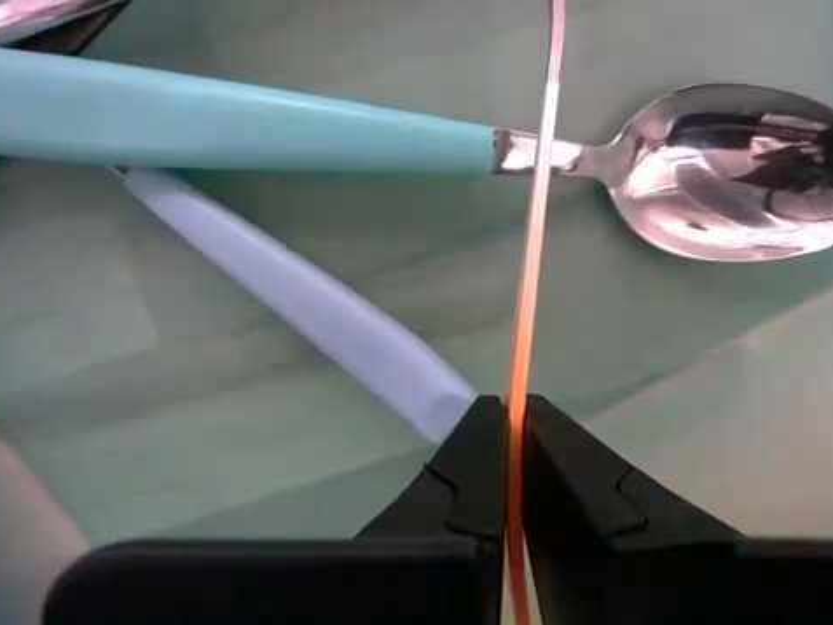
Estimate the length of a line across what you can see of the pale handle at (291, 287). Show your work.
Actual size: about 1.3 cm
Edges: (274, 309), (312, 263)
Apparent size = sqrt((312 - 274)^2 + (309 - 263)^2) = 60 px
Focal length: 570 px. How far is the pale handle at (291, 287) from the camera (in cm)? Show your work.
Depth = focal length * actual size / apparent size = 570 * 1.3 / 60 = 12.3 cm
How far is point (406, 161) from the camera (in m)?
0.113
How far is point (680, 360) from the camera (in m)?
0.142
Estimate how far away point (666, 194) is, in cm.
11.9
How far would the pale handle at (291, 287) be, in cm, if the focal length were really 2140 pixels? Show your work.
Depth = focal length * actual size / apparent size = 2140 * 1.3 / 60 = 46.4 cm
